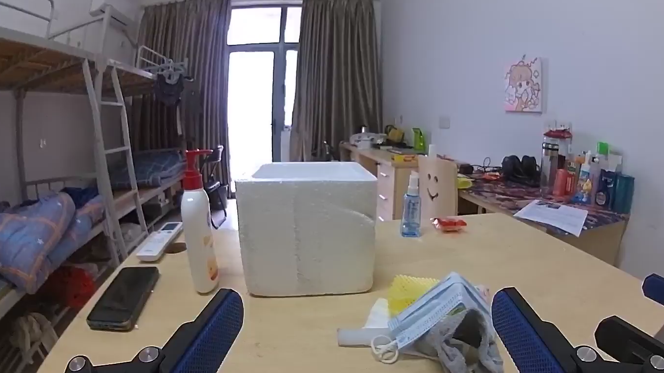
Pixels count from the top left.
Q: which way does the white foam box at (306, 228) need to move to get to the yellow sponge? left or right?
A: right
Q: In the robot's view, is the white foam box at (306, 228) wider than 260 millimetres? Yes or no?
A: no
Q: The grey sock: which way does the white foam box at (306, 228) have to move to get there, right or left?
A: right
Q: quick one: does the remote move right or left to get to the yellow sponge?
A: right
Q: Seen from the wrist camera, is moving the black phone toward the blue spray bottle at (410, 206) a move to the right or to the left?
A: right
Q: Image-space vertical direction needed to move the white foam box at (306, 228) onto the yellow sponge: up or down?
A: down
